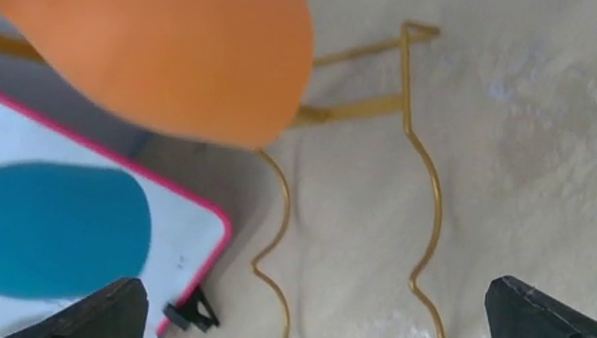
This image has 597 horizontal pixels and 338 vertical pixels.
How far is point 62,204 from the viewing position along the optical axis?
31.2 cm

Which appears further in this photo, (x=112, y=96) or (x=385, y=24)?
(x=385, y=24)

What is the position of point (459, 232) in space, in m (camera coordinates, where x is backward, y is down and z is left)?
(-0.399, 0.044, -0.111)

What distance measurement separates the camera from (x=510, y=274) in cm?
37.2

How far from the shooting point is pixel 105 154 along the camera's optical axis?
0.469m

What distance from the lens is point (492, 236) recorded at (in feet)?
1.254

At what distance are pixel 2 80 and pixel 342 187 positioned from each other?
294 millimetres

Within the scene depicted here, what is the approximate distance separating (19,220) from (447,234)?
0.268 m

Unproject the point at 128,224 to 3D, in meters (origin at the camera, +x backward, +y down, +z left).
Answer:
(-0.335, 0.032, 0.096)

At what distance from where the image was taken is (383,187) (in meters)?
0.444

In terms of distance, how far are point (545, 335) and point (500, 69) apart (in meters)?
0.309

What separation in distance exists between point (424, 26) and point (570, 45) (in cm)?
10.5

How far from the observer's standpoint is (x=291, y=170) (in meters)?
0.509

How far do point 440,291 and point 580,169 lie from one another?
0.409 ft

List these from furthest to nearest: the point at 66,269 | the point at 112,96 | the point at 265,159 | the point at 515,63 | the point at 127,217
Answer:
the point at 265,159 → the point at 515,63 → the point at 127,217 → the point at 66,269 → the point at 112,96

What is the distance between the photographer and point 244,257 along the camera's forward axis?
54.0 cm

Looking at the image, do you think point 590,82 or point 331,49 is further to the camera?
point 331,49

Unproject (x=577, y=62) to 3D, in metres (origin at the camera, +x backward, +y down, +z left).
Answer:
(-0.356, -0.065, -0.171)

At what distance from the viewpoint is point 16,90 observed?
51.2 cm

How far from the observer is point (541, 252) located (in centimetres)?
36.0

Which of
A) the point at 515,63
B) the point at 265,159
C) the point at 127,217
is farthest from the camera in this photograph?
the point at 265,159

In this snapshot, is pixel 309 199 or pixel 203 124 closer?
pixel 203 124

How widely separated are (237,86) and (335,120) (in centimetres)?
24.4
